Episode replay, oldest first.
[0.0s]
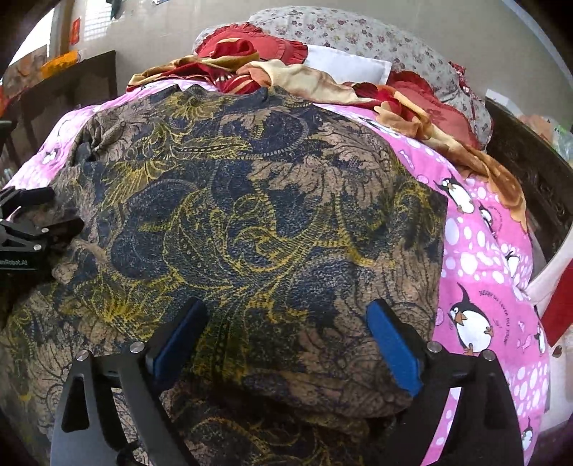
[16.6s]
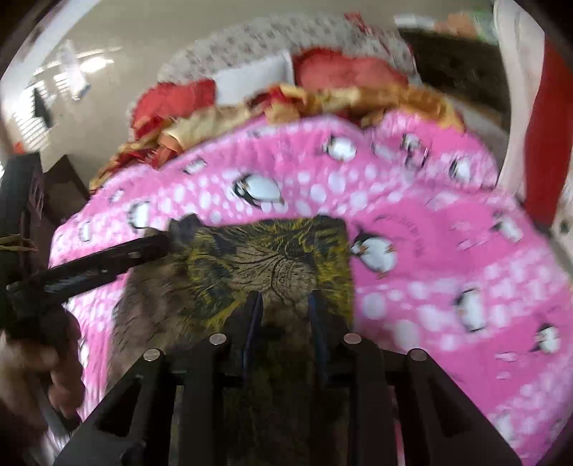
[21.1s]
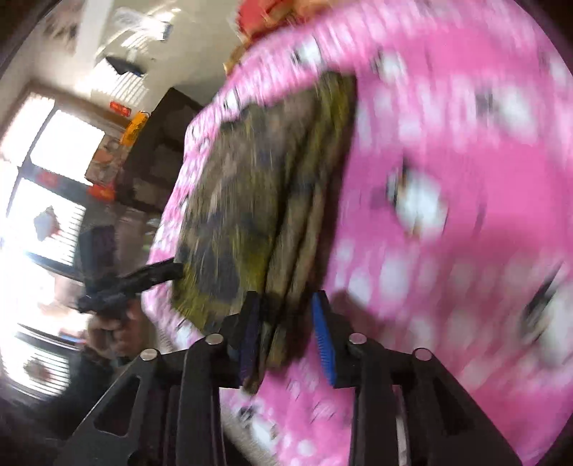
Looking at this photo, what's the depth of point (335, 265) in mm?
130
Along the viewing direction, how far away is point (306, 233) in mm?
137
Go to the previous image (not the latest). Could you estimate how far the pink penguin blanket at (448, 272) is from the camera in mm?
142
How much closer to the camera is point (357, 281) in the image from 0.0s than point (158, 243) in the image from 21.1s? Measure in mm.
289
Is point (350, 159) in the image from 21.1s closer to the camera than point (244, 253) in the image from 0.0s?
no
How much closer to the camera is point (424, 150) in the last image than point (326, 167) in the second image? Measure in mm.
127
